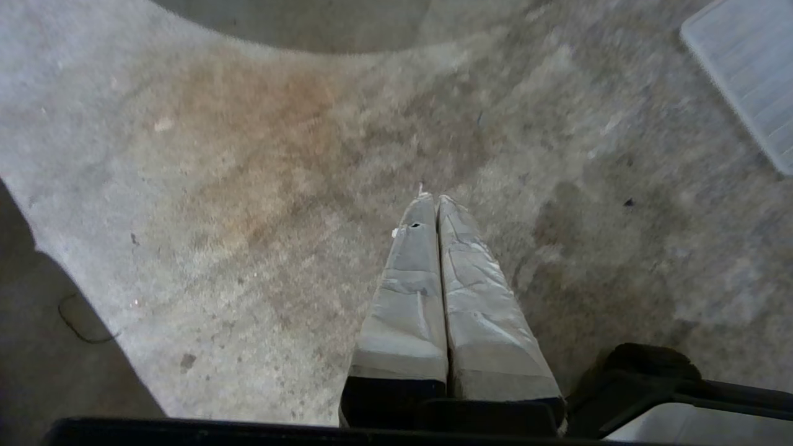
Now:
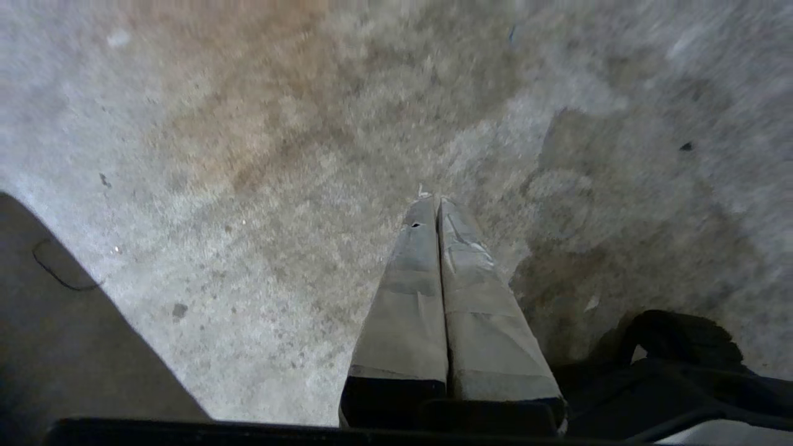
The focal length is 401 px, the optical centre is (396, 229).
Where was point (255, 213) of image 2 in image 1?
[266, 266]
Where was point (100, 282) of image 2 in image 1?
[116, 335]
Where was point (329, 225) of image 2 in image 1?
[331, 276]
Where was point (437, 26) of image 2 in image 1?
[420, 113]
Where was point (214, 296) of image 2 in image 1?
[222, 345]
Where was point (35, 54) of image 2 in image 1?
[93, 138]
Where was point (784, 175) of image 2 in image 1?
[711, 225]
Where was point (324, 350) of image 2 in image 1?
[323, 398]
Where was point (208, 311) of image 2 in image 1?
[215, 360]
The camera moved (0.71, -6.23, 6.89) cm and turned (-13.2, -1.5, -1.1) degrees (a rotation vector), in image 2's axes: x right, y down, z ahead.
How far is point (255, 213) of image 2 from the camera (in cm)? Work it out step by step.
Match in image 1: (266, 266)
Lens distortion: small
Corrected for the turn = (266, 266) rotated by (13.2, 1.5, 1.1) degrees = (277, 171)
Shift in y = 171 − 213 = -42 px
Pixels from centre = 171 − 229 = -58 px
Depth = (focal length × move down − pixels from centre × move ahead) ÷ shift = (401 × (-6.23) − (-58) × 6.89) ÷ (-42) = (-2498.23 − (-399.62)) ÷ (-42) = -2098.61 ÷ (-42) = 50.0 cm
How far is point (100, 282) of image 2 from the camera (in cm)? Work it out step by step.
Match in image 1: (116, 335)
Lens distortion: small
Corrected for the turn = (116, 335) rotated by (13.2, 1.5, 1.1) degrees = (139, 234)
Shift in y = 234 − 282 = -48 px
Pixels from centre = 234 − 229 = 5 px
Depth = (focal length × move down − pixels from centre × move ahead) ÷ shift = (401 × (-6.23) − 5 × 6.89) ÷ (-48) = (-2498.23 − 34.45) ÷ (-48) = -2532.68 ÷ (-48) = 52.8 cm
